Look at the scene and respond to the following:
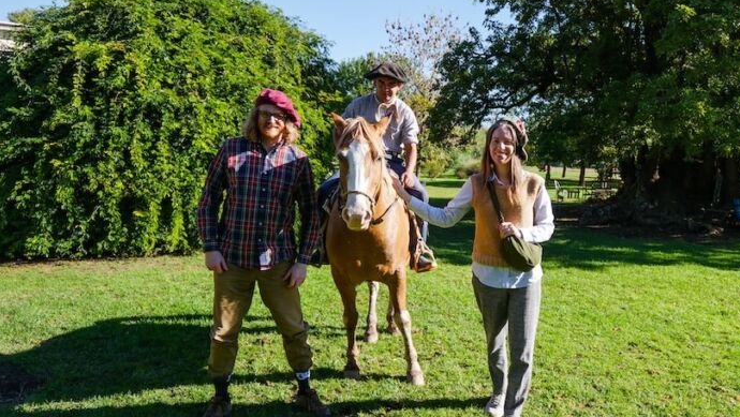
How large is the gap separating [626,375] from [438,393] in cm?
194

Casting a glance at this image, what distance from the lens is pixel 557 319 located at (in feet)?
22.5

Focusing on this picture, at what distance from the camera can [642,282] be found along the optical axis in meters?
8.96

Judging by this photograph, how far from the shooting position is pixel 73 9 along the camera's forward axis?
10.8 metres

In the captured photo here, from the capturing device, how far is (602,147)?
1563cm

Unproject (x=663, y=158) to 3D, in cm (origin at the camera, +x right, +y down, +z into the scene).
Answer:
(953, -164, 1666)

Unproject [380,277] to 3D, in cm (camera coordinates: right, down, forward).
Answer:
(11, 62, 491)

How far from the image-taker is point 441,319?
6.95m

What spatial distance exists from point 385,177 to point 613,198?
17249 millimetres

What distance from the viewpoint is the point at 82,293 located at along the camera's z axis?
8.19 meters

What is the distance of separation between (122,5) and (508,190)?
9.39 metres

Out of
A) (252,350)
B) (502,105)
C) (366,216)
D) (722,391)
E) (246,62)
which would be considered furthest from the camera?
(502,105)

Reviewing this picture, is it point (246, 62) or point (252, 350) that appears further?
point (246, 62)

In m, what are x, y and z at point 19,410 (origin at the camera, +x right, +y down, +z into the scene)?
(-2.77, 1.62, 4.66)

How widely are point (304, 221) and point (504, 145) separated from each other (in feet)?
5.31

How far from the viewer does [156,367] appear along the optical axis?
557 centimetres

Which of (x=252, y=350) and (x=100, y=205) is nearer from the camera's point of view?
(x=252, y=350)

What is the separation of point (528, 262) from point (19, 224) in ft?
30.7

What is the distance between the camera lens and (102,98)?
9.75 meters

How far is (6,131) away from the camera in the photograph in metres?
9.64

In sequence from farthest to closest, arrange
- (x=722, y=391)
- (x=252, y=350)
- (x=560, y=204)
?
(x=560, y=204)
(x=252, y=350)
(x=722, y=391)

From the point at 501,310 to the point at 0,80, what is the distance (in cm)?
1032

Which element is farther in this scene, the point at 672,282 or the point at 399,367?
the point at 672,282
